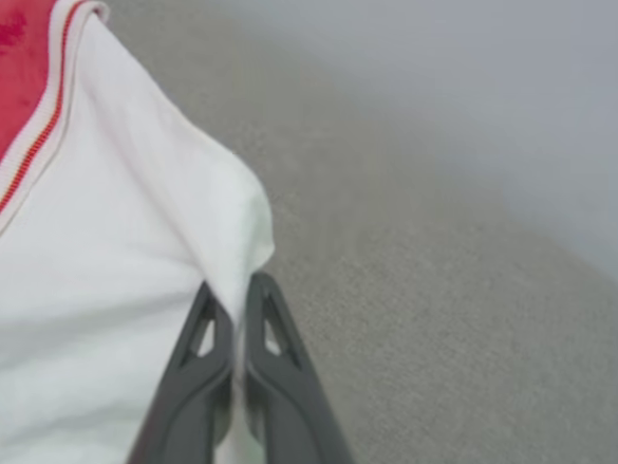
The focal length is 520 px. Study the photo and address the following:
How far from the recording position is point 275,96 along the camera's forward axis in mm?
352

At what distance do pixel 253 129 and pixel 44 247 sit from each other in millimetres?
212

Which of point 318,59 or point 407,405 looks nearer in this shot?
point 407,405

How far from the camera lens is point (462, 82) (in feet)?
1.608

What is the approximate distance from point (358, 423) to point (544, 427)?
0.367 ft

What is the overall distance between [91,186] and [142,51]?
0.747ft

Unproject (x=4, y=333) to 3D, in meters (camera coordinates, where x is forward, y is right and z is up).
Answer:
(0.123, -0.079, -0.026)

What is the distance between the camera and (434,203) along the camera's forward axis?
355 mm

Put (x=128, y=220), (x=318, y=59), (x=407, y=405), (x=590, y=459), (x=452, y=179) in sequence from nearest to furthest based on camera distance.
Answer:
(x=128, y=220) < (x=407, y=405) < (x=590, y=459) < (x=452, y=179) < (x=318, y=59)

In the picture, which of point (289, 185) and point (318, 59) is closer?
point (289, 185)

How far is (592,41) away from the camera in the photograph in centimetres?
42.5

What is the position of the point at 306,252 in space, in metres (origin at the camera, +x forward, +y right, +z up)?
(0.290, -0.002, -0.011)

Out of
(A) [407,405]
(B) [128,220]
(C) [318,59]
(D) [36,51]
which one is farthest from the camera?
(C) [318,59]

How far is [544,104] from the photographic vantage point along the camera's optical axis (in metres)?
0.471

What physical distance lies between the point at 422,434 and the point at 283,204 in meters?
0.142

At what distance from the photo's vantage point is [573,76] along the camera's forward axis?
44.7 cm

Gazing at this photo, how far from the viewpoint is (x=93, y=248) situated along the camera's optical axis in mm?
124

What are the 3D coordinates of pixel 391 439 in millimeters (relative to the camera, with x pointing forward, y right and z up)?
(254, 40, -101)

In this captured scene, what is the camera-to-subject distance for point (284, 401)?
0.237 feet

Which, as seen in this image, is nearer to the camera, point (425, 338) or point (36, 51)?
point (36, 51)

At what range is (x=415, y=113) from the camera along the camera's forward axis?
0.527m

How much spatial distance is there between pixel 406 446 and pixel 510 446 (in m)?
0.062

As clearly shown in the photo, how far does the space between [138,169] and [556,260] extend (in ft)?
1.094
